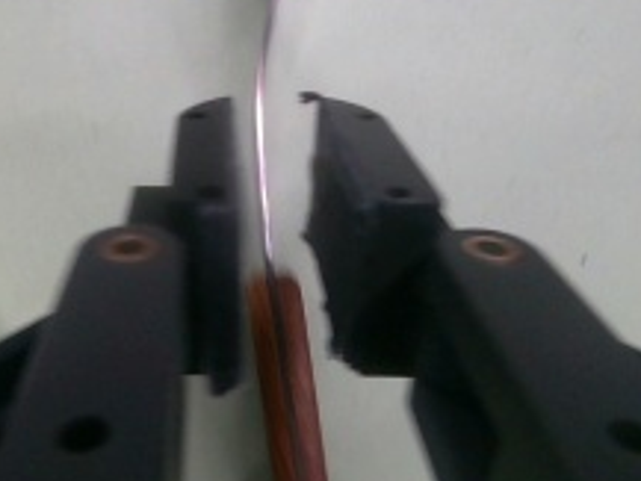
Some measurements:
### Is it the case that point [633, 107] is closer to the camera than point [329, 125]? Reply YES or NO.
NO.

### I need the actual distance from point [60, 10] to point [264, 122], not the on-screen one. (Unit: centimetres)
4.8 centimetres.

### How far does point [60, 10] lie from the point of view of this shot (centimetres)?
12.3 centimetres.

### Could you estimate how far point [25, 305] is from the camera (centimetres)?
11.7 centimetres.

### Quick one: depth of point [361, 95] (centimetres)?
14.4 centimetres.

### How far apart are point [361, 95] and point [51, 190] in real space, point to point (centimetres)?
7.0 centimetres.

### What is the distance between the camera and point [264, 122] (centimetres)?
13.6 centimetres.

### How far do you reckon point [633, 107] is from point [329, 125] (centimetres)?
9.9 centimetres.

